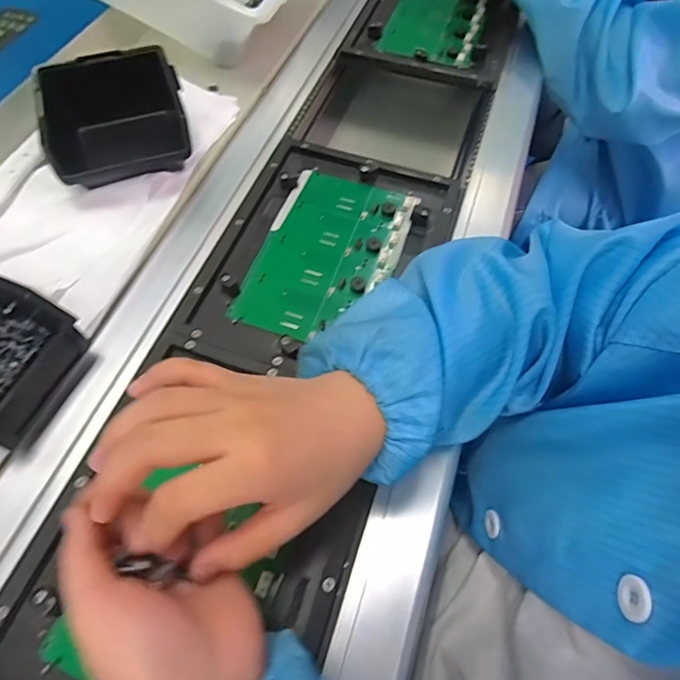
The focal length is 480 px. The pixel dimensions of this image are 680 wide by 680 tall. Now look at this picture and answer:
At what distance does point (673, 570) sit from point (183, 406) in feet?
0.789

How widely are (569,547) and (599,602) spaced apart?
0.033 metres

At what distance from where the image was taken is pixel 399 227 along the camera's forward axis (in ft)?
1.449

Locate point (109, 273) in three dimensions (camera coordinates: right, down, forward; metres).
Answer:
(-0.193, -0.056, 0.400)

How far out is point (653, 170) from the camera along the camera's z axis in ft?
2.124

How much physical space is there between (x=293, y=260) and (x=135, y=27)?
1.135 feet

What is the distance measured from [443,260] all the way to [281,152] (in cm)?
23.4

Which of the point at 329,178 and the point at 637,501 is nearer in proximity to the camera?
the point at 637,501

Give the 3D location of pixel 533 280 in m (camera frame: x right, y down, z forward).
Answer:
(0.121, -0.038, 0.301)

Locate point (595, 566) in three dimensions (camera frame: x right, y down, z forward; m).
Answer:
(0.139, 0.123, 0.271)

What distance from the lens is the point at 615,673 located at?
24.3 cm

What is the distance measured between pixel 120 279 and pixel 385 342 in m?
0.251

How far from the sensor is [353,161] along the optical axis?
480 millimetres

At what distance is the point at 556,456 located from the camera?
12.42 inches

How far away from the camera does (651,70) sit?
479mm

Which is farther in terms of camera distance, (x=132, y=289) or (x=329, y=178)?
(x=329, y=178)

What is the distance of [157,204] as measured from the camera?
1.425ft

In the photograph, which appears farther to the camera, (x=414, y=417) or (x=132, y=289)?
(x=132, y=289)

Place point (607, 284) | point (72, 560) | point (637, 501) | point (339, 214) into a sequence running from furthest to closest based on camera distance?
point (339, 214) → point (607, 284) → point (637, 501) → point (72, 560)

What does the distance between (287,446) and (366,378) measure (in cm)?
6.5

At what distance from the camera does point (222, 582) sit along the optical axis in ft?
0.793

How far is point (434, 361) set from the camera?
0.878 feet

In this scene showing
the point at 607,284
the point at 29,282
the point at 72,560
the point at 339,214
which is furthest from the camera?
the point at 339,214
